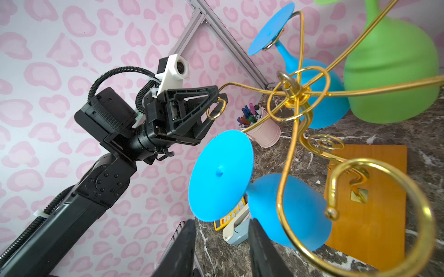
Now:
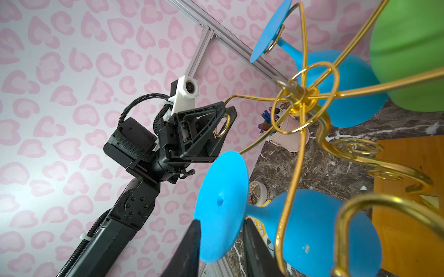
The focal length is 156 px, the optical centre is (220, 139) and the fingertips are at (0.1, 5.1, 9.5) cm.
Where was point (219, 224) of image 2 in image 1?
[217, 194]
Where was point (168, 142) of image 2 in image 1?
[157, 118]
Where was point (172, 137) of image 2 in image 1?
[161, 114]
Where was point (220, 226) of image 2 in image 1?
[219, 195]
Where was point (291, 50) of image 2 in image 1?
[284, 53]
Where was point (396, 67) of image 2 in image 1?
[362, 85]
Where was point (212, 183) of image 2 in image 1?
[211, 157]
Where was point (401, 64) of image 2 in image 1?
[365, 82]
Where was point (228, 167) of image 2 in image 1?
[231, 143]
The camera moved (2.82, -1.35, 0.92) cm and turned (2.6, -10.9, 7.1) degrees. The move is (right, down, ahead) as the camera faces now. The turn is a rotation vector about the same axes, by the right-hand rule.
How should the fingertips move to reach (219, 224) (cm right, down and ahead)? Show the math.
Same point in image 1: (217, 194)
Lens distortion: small
With the camera's turn undone = (217, 194) rotated by (-2.6, 10.9, -7.1) degrees = (255, 201)
Disparity in x = 255 - 219 = 36 px
Pixels from centre = 255 - 220 = 35 px
Depth = (focal length * move right - pixels from centre * move ahead) / disparity = (156 * 2.82 - 35 * 0.92) / 36 = (439.92 - 32.2) / 36 = 407.72 / 36 = 11.3 cm
Right of the camera ~ 0.0 cm
Down from the camera ~ 5.8 cm
From the fingertips = (right, down, depth) - fingertips = (0.0, 5.8, 11.3) - (0.1, 5.1, 9.5) = (-0.1, 0.7, 1.8) cm
Between the fingers? maybe
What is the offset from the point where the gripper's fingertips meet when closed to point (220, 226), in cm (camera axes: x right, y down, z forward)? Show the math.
Same point in image 1: (219, 195)
Lens distortion: small
With the camera's turn undone = (219, 195) rotated by (-2.6, 10.9, -7.1) degrees = (257, 202)
Disparity in x = 257 - 220 = 37 px
Pixels from centre = 257 - 220 = 37 px
Depth = (focal length * move right - pixels from centre * move ahead) / disparity = (156 * 2.82 - 37 * 0.92) / 37 = (439.92 - 34.04) / 37 = 405.88 / 37 = 11.0 cm
Right of the camera ~ 0.0 cm
Down from the camera ~ 5.8 cm
From the fingertips = (right, down, depth) - fingertips = (0.0, 5.8, 11.0) - (0.1, 5.1, 9.5) = (-0.1, 0.7, 1.5) cm
Between the fingers? maybe
